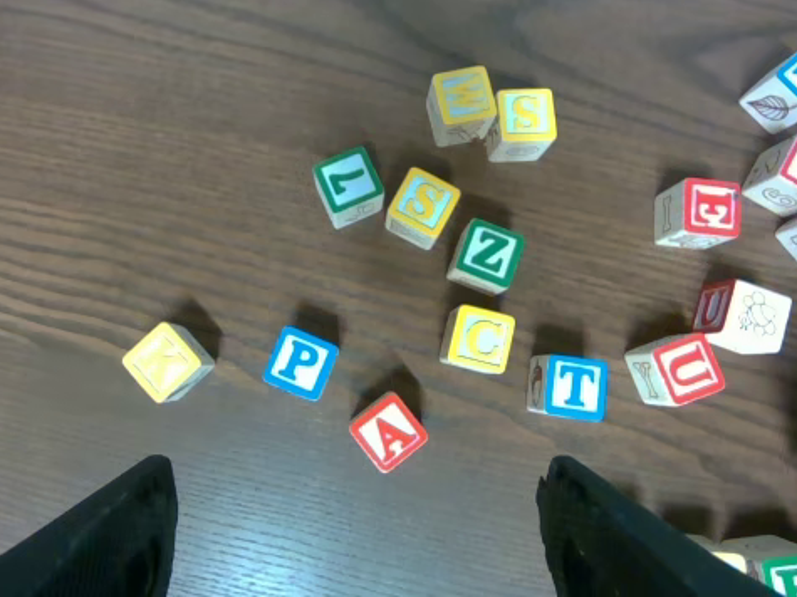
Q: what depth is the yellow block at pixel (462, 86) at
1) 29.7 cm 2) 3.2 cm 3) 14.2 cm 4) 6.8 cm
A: 1
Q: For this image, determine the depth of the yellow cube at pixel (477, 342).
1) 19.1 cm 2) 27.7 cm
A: 2
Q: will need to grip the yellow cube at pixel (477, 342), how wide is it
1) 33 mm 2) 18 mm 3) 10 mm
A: 1
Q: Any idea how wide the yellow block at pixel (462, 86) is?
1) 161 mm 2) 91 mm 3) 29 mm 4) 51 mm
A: 3
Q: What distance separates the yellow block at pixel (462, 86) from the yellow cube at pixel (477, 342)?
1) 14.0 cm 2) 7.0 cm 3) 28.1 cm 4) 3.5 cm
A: 1
